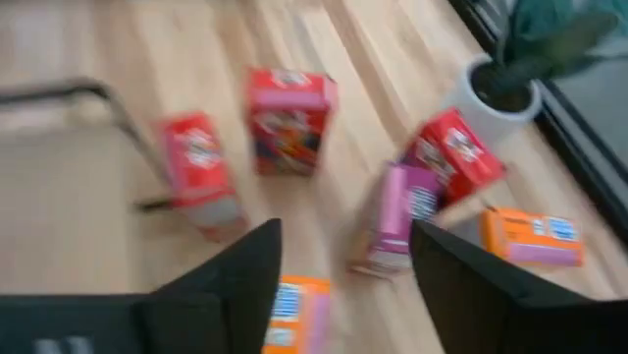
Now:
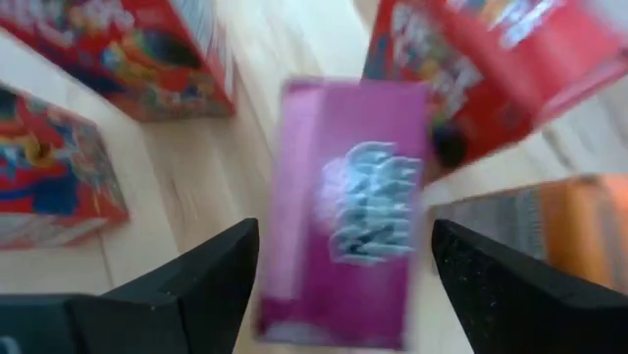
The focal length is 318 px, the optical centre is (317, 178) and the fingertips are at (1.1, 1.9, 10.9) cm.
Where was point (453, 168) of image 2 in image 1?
[442, 209]
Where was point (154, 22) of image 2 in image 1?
[315, 131]
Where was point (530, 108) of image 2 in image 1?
[475, 184]
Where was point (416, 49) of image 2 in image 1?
[428, 157]
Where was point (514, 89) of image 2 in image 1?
[469, 177]
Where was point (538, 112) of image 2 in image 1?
[478, 186]
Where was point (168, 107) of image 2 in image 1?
[284, 168]
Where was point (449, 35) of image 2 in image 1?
[444, 155]
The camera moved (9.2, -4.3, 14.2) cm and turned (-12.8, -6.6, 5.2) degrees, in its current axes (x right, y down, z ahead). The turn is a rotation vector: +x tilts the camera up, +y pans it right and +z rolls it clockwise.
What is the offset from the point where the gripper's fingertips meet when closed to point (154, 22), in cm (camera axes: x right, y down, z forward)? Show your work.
Match in image 1: (315, 131)
Lens distortion: small
With the camera's turn undone = (315, 131) rotated by (12.8, 6.6, -5.2) degrees = (345, 53)
Disparity in x = 345 − 154 = 191 px
Pixels from centre = 345 − 317 = 28 px
Depth = (focal length × move right − pixels from centre × move ahead) / disparity = (318 × 9.2 − 28 × 14.2) / 191 = (2925.6 − 397.6) / 191 = 2528 / 191 = 13.2 cm
Right of the camera ≈ -6.9 cm
Down from the camera ≈ -6.6 cm
Offset = (right, down, depth) − fingertips = (-6.9, -6.6, 13.2) − (1.1, 1.9, 10.9) = (-8.0, -8.5, 2.3) cm
Would the fingertips close on that exact spot? no
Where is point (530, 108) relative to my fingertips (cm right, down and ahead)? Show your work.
Match in image 1: (475, 184)
Lens distortion: small
With the camera's turn undone = (475, 184) rotated by (12.8, 6.6, -5.2) degrees = (525, 92)
Disparity in y = 92 − 108 = -16 px
Pixels from centre = 92 − 178 = -86 px
Depth = (focal length × move down − pixels from centre × move ahead) / disparity = (318 × (-4.3) − (-86) × 14.2) / (-16) = (-1367.4 − (-1221.2)) / (-16) = -146.2 / (-16) = 9.1 cm
Right of the camera = (x − centre x) × depth / focal length = (530 − 317) × 9.1 / 318 = 6.1 cm
Down from the camera = (y − centre y) × depth / focal length = (108 − 178) × 9.1 / 318 = -2.0 cm
Offset = (right, down, depth) − fingertips = (6.1, -2.0, 9.1) − (1.1, 1.9, 10.9) = (5.0, -3.9, -1.8) cm
Would the fingertips close on that exact spot? no
